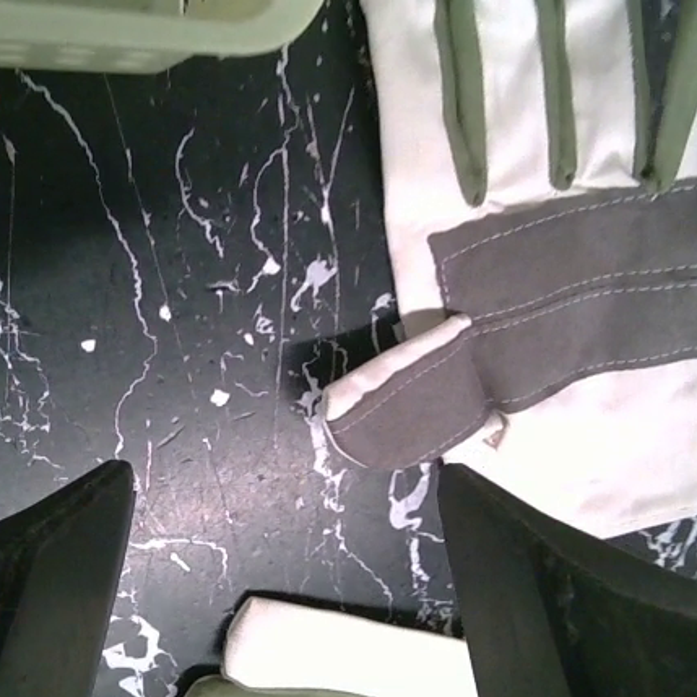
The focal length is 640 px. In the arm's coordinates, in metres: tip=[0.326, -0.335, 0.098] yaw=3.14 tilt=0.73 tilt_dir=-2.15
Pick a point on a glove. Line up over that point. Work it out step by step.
Glove: at (562, 267)
Going straight down, the gripper lands at: (184, 391)
Gap right in the image ≈ 0.145 m
Gap up in the image ≈ 0.040 m
Image right, in the arm's axes = (cos(yaw), sin(yaw)) = (cos(3.14), sin(3.14)) = (-1.000, 0.002)
Image up, in the arm's axes = (-sin(yaw), cos(yaw)) = (-0.002, -1.000)
Move = gap right × image right + gap up × image up = 0.145 × (-1.000, 0.002) + 0.040 × (-0.002, -1.000) = (-0.145, -0.040) m
Target = tip + move = (0.326, -0.335) + (-0.145, -0.040) = (0.181, -0.375) m
Distance to move = √((-0.145)² + (-0.040)²) = 0.150 m
Already lined up (within 0.02 m)? 0.150 ≥ 0.02, so no
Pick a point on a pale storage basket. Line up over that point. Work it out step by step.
Pale storage basket: at (111, 36)
Going straight down, the gripper lands at: (184, 391)
Gap right in the image ≈ -0.033 m
Gap up in the image ≈ 0.089 m
Image right, in the arm's axes = (cos(yaw), sin(yaw)) = (cos(3.14), sin(3.14)) = (-1.000, 0.002)
Image up, in the arm's axes = (-sin(yaw), cos(yaw)) = (-0.002, -1.000)
Move = gap right × image right + gap up × image up = -0.033 × (-1.000, 0.002) + 0.089 × (-0.002, -1.000) = (0.033, -0.089) m
Target = tip + move = (0.326, -0.335) + (0.033, -0.089) = (0.359, -0.424) m
Distance to move = √(0.033² + (-0.089)²) = 0.095 m
Already lined up (within 0.02 m)? 0.095 ≥ 0.02, so no
